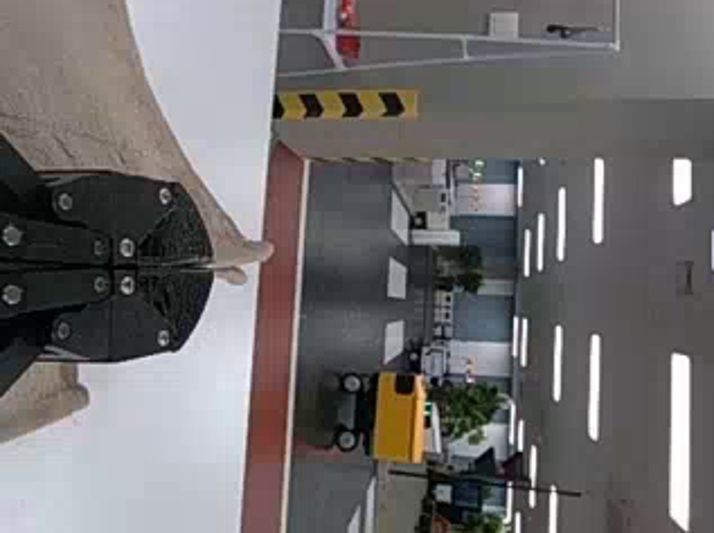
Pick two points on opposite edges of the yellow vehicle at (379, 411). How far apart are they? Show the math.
Actual size ≈ 70.4 cm
Opposite edges: (379, 374), (379, 459)
Size in pixels = 459 − 374 = 85 px
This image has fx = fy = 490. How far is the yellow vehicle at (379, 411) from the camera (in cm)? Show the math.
Depth = focal length × actual size ÷ size in pixels = 490 × 70.4 ÷ 85 = 405.8 cm
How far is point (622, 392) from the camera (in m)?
5.078
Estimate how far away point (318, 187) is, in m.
3.713
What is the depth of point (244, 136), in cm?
52.3
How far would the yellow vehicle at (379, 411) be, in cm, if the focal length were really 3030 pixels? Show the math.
Depth = focal length × actual size ÷ size in pixels = 3030 × 70.4 ÷ 85 = 2509.6 cm
